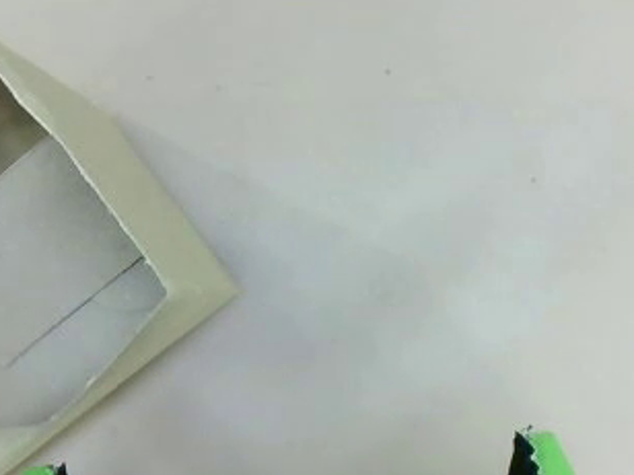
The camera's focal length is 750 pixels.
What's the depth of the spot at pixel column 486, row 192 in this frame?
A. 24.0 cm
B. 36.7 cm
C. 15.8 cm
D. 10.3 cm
A
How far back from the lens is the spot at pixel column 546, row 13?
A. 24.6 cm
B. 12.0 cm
A
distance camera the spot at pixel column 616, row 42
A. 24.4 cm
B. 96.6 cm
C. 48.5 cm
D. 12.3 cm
A
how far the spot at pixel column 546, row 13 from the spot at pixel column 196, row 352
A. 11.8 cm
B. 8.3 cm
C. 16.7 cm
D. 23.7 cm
C
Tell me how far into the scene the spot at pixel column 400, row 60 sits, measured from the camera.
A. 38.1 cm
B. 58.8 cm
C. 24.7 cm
C
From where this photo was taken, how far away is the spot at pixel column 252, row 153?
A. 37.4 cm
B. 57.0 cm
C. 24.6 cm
C
